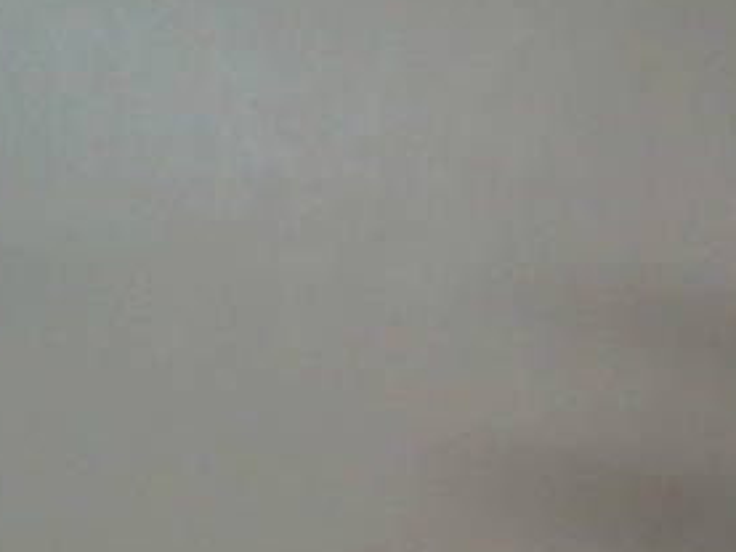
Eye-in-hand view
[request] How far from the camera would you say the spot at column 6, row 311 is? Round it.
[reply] The depth is 0.51 m.
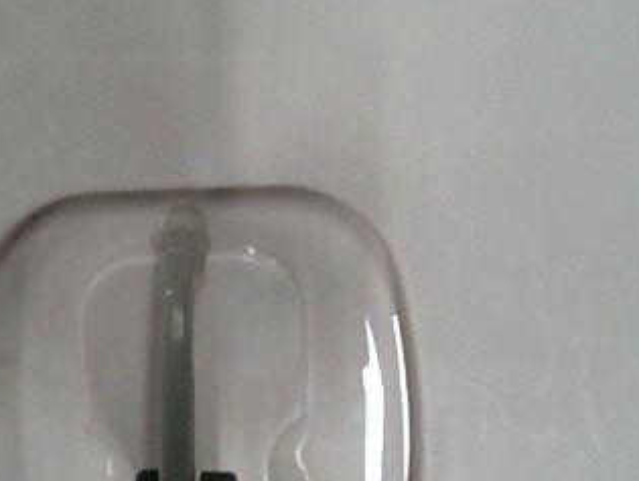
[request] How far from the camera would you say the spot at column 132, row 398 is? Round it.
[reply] The depth is 0.17 m.
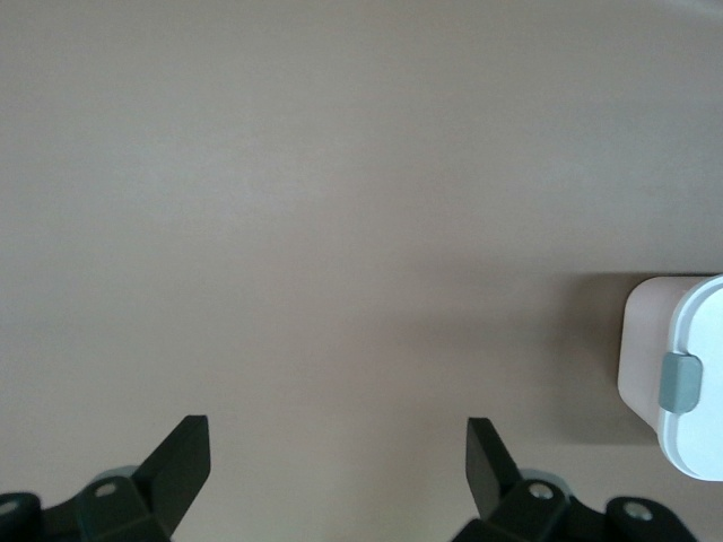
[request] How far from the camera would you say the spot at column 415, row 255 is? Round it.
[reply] The depth is 0.59 m.
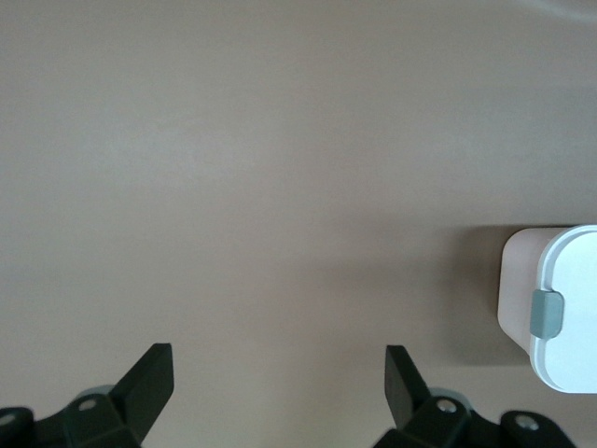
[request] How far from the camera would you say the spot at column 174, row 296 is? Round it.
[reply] The depth is 0.61 m.
